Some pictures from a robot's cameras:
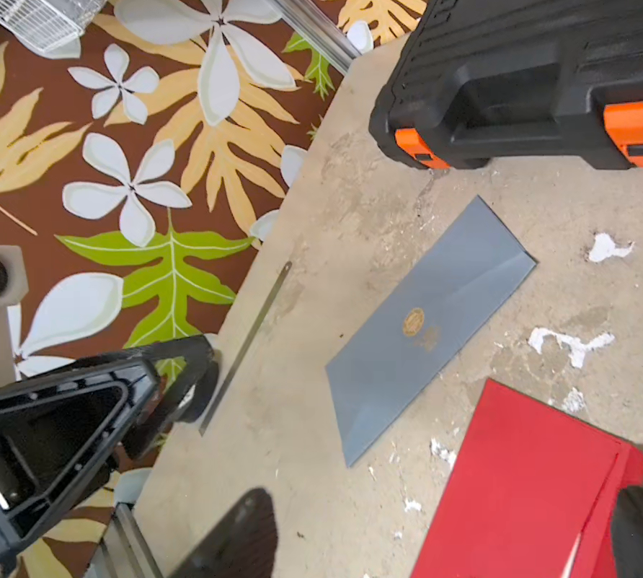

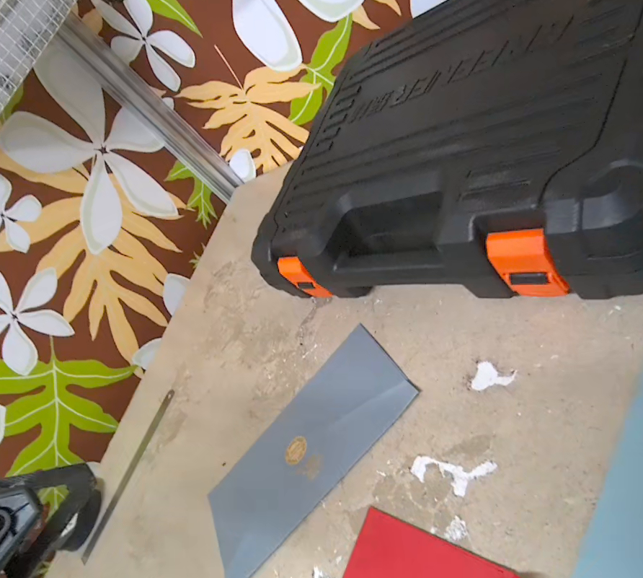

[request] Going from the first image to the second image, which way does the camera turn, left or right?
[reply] right
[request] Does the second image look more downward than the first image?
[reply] no
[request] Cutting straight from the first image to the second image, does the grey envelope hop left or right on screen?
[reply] left
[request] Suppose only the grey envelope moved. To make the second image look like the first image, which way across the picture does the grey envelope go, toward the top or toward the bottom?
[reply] toward the top
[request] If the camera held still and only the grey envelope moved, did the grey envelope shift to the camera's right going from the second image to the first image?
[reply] yes
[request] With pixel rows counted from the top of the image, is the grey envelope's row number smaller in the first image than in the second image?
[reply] yes
